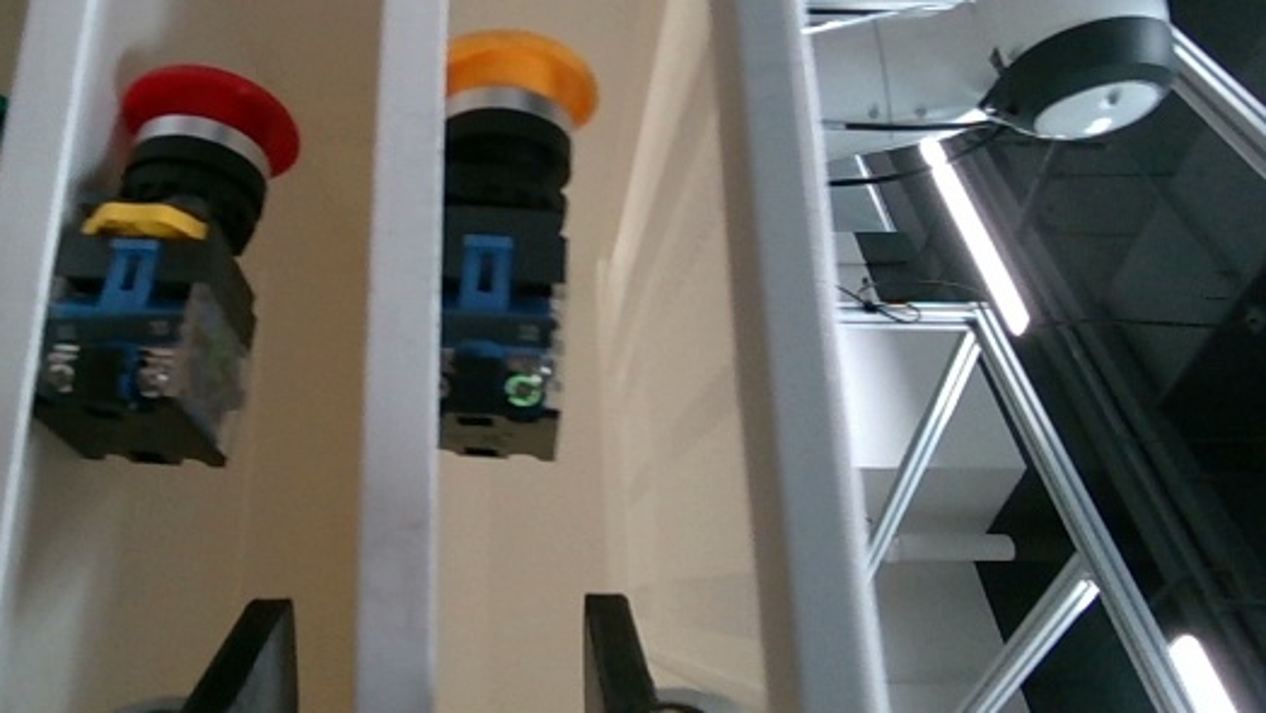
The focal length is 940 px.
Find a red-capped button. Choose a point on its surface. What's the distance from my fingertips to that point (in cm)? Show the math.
Where the fingertips would meet: at (441, 645), depth ~ 16.4 cm
Red-capped button: at (211, 93), depth ~ 19.1 cm
Forward = object depth - fingertip depth = 19.1 - 16.4 = 2.7 cm
Right of the fingertips ~ -4.9 cm
Down from the fingertips ~ -10.3 cm
Total distance = sqrt(forward**2 + right**2 + down**2) = sqrt(2.7**2 + (-4.9)**2 + (-10.3)**2) = 11.7 cm
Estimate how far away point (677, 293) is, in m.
0.258
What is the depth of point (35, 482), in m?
0.158
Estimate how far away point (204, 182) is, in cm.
18.5
